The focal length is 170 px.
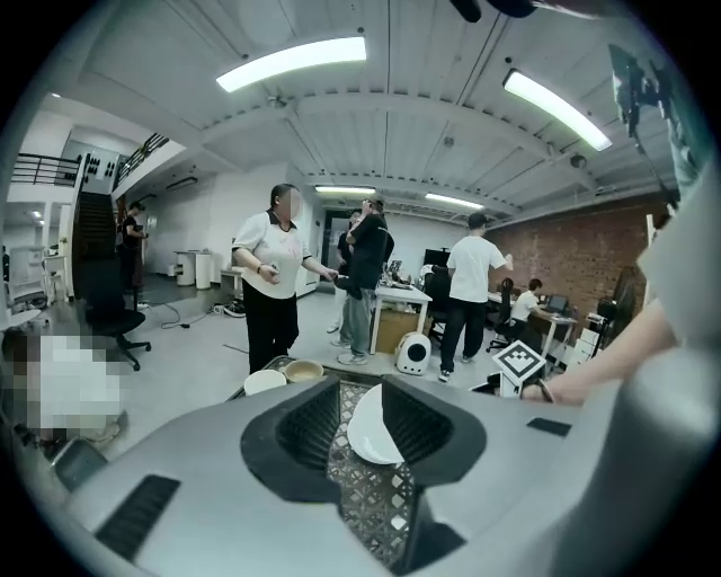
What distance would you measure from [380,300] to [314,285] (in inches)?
144.96

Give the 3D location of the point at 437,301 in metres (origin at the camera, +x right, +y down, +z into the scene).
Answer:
(1.241, 0.165, 2.543)

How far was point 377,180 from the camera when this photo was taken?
3120 millimetres

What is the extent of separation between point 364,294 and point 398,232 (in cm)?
378.6

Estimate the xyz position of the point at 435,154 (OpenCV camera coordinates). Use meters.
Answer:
(1.175, -2.105, 2.075)

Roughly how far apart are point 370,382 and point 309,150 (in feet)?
10.90

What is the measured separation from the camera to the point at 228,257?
114.74 inches

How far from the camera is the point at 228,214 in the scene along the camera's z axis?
2.80 metres

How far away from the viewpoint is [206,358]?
1290 millimetres

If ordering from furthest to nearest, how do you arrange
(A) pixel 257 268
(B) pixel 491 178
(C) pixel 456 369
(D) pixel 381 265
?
(B) pixel 491 178 → (C) pixel 456 369 → (D) pixel 381 265 → (A) pixel 257 268

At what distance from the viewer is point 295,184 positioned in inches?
118.72

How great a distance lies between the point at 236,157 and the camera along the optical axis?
7.251 feet

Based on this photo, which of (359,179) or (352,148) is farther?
(359,179)

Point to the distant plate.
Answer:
(371, 428)

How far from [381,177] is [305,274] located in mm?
2930

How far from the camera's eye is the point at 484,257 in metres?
1.43

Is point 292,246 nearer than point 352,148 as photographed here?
Yes

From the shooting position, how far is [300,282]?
4.01 metres
